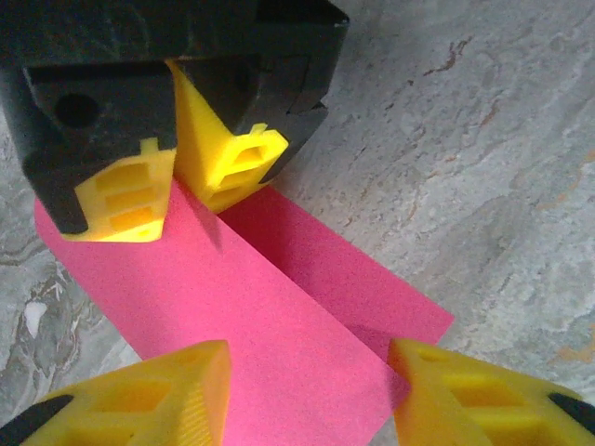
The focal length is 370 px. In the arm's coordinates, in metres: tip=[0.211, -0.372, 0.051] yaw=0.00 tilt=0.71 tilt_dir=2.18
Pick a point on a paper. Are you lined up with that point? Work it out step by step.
Paper: pixel (368, 299)
Spot straight below the gripper: (319, 354)
Offset right in the image ≈ 0.008 m
Offset up in the image ≈ 0.013 m
Image right, in the arm's axes = (cos(yaw), sin(yaw)) = (cos(0.00), sin(0.00)) = (1.000, 0.000)
Image up, in the arm's axes = (-sin(yaw), cos(yaw)) = (0.000, 1.000)
Move = offset right · image right + offset up · image up = 0.008 · (1.000, 0.000) + 0.013 · (0.000, 1.000) = (0.008, 0.013) m
Goal = tip + move = (0.211, -0.372) + (0.008, 0.013) = (0.219, -0.359) m
Distance to move = √(0.008² + 0.013²) = 0.015 m
Lined up (within 0.02 m)? 0.015 < 0.02, so yes
